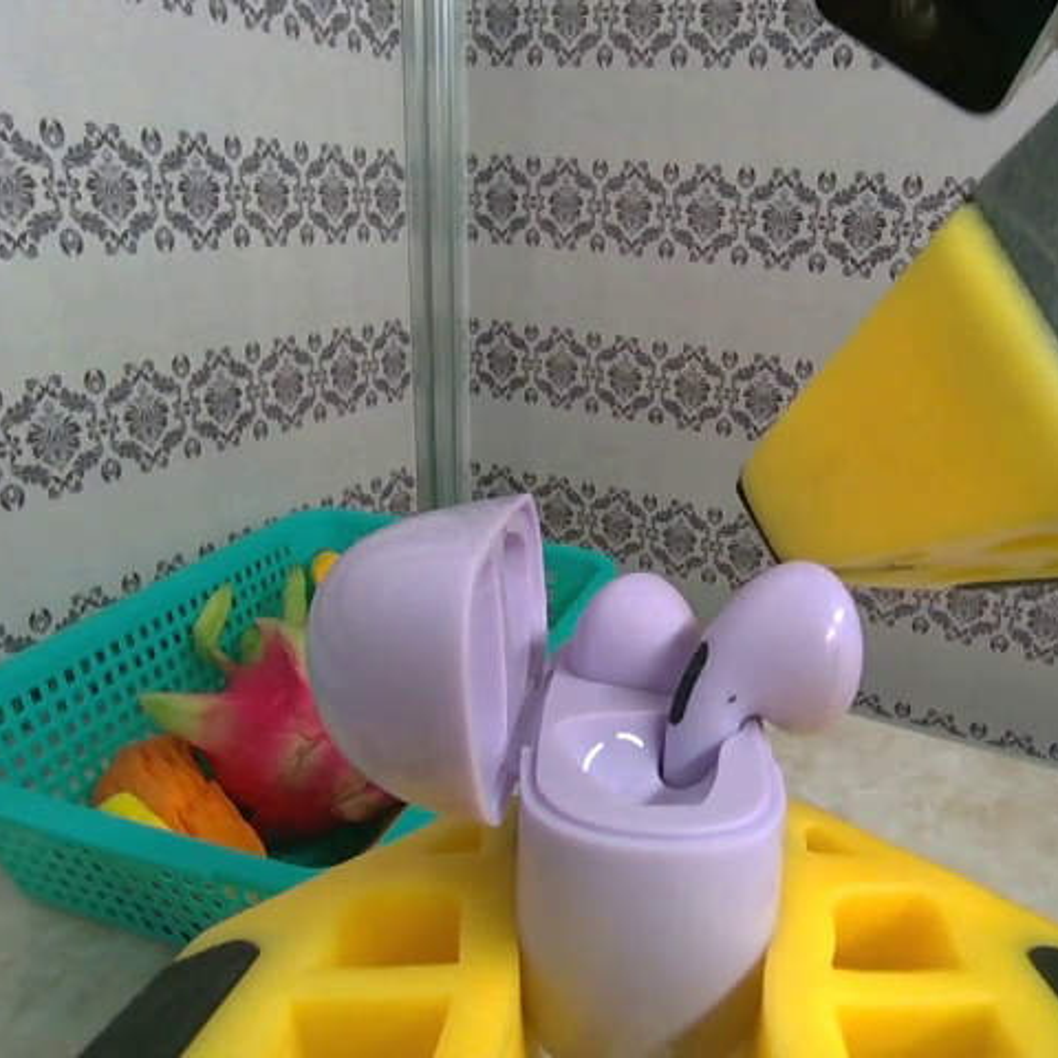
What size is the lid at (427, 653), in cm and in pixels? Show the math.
Physical size ≈ 2.4 cm
Edge pixels: (427, 514), (427, 807)
Apparent size = 807 - 514 = 293 px
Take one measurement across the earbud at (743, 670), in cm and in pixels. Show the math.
Physical size ≈ 1.8 cm
Edge pixels: (673, 701), (859, 621)
Apparent size = sqrt((859 - 673)^2 + (701 - 621)^2) = 202 px
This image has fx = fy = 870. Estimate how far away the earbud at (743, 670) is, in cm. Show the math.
Depth = focal length * physical size / apparent size = 870 * 1.8 / 202 = 7.8 cm
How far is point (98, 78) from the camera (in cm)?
47.8
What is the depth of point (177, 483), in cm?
57.9
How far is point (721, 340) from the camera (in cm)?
68.1
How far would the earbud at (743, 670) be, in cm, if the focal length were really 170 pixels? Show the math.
Depth = focal length * physical size / apparent size = 170 * 1.8 / 202 = 1.5 cm
